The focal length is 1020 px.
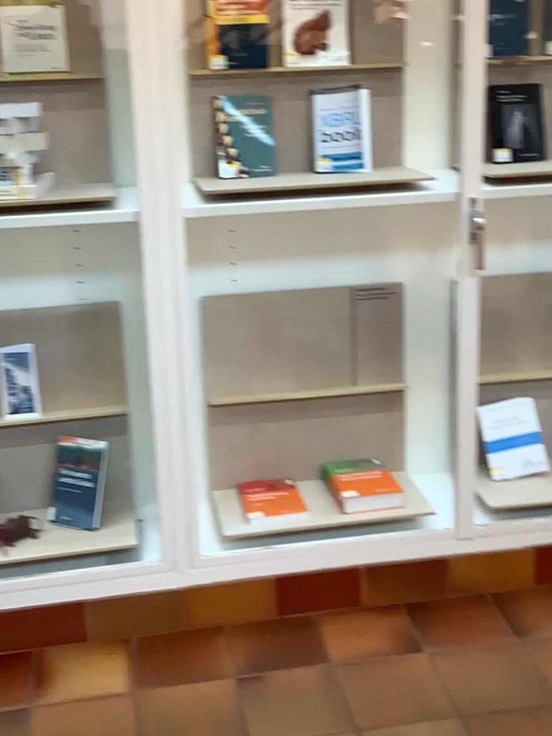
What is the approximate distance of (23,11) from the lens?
100 inches

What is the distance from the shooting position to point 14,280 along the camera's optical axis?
9.31ft

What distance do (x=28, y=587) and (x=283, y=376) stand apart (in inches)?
36.0

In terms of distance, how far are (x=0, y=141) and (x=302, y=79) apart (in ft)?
2.74

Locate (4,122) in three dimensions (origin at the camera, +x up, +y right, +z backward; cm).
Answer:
(61, -68, -250)

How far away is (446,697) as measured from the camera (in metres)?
2.52

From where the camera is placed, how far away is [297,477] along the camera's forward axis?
311 cm

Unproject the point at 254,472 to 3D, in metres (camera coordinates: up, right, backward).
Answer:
(-0.31, -0.07, -3.11)

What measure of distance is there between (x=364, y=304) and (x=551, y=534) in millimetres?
847

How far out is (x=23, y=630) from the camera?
9.03ft

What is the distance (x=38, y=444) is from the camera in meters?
3.00

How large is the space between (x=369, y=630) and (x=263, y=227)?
3.74ft

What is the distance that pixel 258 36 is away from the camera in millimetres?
2670

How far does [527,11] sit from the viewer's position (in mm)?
2772

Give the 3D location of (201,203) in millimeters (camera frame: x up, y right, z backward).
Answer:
(418, -190, -2580)

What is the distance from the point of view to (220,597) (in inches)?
112

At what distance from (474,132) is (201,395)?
1.08m
